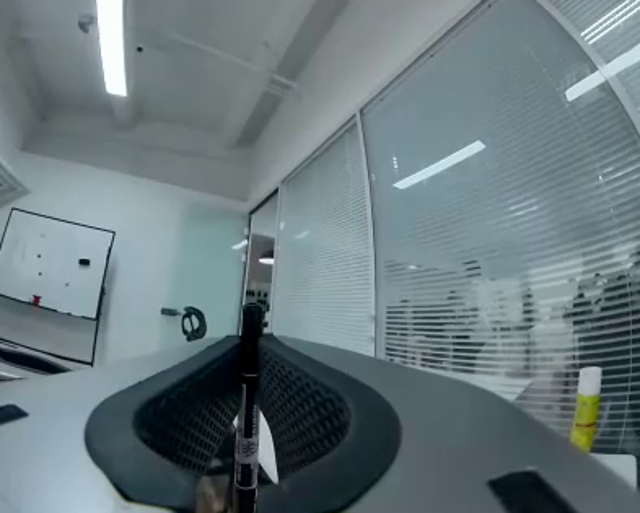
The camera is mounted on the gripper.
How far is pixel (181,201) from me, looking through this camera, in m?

I'd estimate 2.415 m.

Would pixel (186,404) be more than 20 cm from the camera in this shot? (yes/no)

no

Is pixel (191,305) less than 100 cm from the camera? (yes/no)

no

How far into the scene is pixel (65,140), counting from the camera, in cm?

Maybe 165.9 cm.

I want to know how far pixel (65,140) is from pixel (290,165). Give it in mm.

2708 mm or so.

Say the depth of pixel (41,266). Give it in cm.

It's about 136.1 cm away.

